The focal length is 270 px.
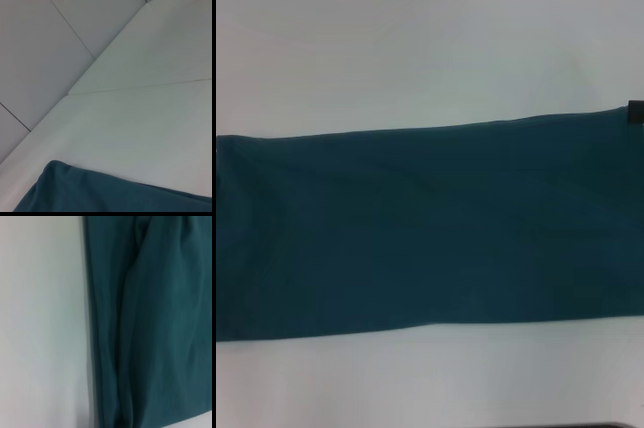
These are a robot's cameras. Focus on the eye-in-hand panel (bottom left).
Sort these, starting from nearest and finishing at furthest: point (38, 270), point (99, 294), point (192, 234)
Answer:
point (38, 270)
point (99, 294)
point (192, 234)

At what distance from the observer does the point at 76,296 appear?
18.5 centimetres

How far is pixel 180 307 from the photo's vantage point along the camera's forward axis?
244 mm

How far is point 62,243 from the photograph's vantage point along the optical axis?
0.591 feet

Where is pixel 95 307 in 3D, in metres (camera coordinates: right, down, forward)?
(-0.008, -0.011, 0.200)

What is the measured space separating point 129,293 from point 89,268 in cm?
4.0

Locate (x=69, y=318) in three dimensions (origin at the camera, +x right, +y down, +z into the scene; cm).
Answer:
(-2.5, -0.3, 18.1)

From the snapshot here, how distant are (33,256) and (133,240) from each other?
3.71 inches

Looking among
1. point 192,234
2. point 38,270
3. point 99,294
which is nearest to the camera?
point 38,270

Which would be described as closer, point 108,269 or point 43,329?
point 43,329

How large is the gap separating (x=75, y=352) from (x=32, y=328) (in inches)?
1.40

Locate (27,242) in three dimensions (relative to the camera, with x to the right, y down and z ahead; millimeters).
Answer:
(-48, -48, 164)

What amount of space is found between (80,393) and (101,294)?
0.243 ft

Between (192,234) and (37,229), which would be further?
(192,234)

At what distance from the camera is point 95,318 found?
19.9 centimetres

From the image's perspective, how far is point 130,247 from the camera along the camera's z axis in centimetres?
22.4

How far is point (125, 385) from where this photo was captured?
0.22m

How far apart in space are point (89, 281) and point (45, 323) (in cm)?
4.8

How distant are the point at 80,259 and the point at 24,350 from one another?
74mm

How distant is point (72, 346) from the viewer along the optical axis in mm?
181

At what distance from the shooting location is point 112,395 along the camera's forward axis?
205 mm

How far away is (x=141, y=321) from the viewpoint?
0.718 ft

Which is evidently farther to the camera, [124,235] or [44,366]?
[124,235]
